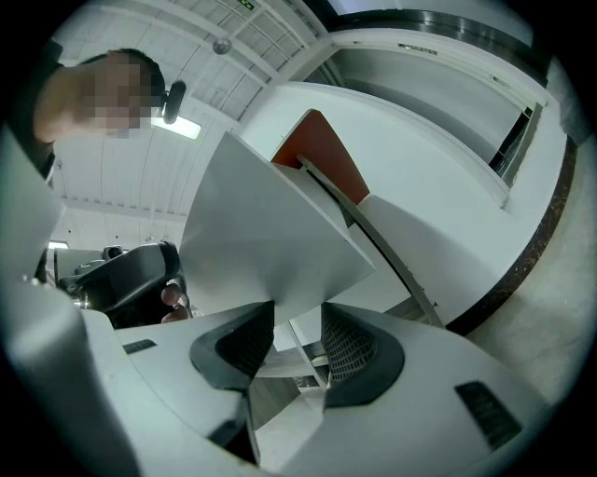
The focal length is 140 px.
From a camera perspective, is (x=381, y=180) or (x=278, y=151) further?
(x=381, y=180)

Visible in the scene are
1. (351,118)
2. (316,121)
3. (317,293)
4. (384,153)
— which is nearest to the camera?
(317,293)

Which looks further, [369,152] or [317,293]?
[369,152]

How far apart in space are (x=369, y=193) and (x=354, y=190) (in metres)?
0.136

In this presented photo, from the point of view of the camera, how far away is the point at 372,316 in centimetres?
6.7

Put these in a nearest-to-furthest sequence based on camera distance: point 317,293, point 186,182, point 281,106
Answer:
1. point 317,293
2. point 281,106
3. point 186,182

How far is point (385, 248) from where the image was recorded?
5.88 inches

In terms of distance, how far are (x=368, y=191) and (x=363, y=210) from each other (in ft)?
0.269

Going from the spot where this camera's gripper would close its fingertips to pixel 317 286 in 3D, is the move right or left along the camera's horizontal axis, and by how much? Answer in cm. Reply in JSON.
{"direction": "right", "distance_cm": 2.0}

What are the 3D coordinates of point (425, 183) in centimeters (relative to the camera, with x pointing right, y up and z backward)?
(48.3, 19.9, -41.1)

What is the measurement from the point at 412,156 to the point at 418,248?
37.7 centimetres

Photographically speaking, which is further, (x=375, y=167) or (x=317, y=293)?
(x=375, y=167)

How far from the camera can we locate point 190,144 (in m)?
1.482

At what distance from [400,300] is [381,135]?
715 millimetres

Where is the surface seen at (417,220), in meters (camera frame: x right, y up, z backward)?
(0.436, 0.058, -0.429)

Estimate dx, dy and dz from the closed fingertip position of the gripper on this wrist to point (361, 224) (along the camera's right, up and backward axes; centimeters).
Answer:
(8.7, 6.8, -6.6)

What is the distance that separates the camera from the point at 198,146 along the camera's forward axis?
1.564m

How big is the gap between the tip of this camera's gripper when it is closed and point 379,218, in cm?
54.2

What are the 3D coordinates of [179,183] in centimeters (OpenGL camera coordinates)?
(-193.8, 84.3, -179.4)

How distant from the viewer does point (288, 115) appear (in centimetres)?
92.6

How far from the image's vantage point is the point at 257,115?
125.4cm

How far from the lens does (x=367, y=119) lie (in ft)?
1.835

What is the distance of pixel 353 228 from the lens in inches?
7.30

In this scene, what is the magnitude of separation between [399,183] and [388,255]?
0.501 m

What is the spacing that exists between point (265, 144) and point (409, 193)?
3.664 ft

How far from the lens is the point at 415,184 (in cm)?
43.6
